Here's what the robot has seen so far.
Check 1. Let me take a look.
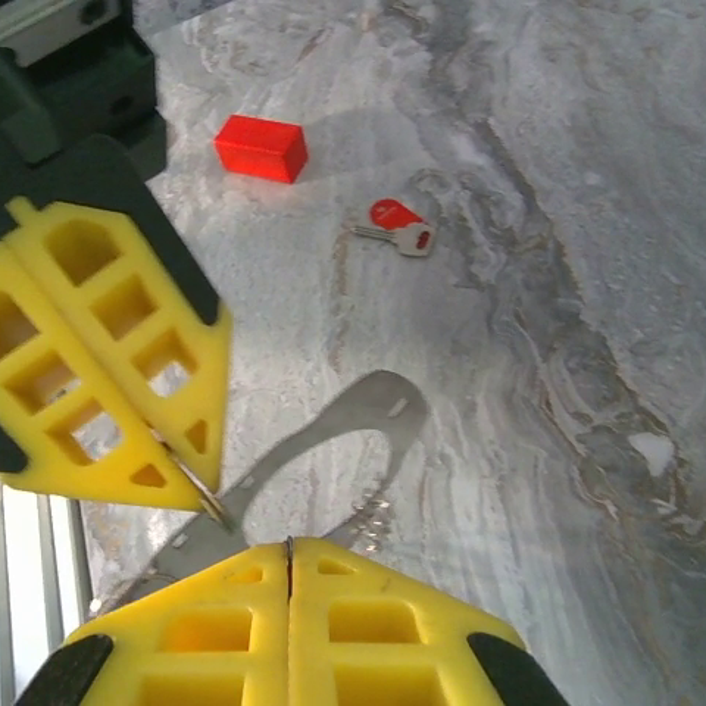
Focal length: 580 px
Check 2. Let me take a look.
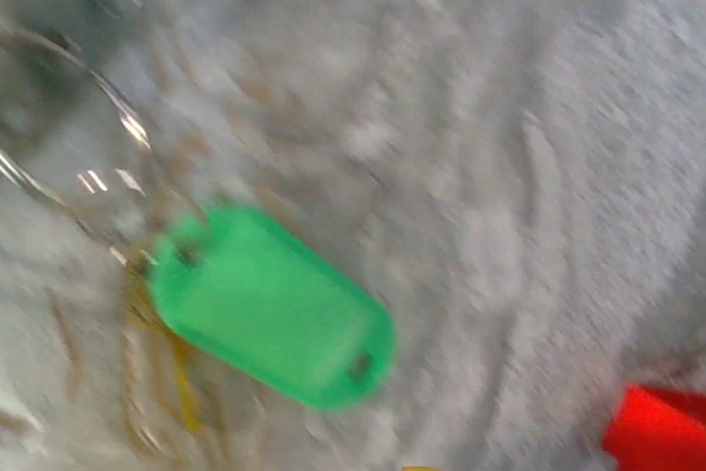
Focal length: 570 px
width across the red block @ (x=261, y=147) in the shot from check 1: 39 millimetres
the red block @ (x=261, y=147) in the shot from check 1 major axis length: 68 millimetres
